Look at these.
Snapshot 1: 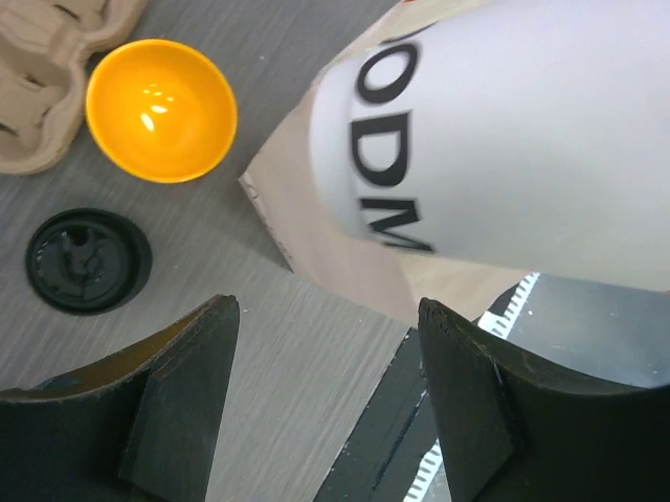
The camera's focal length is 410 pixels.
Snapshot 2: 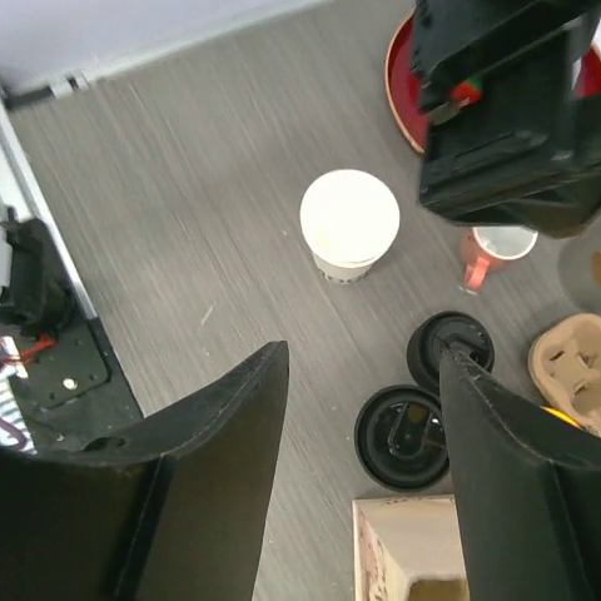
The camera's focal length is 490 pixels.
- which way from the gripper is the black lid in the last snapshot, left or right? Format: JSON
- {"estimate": "right"}
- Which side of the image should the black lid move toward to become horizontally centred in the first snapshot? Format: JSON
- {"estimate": "right"}
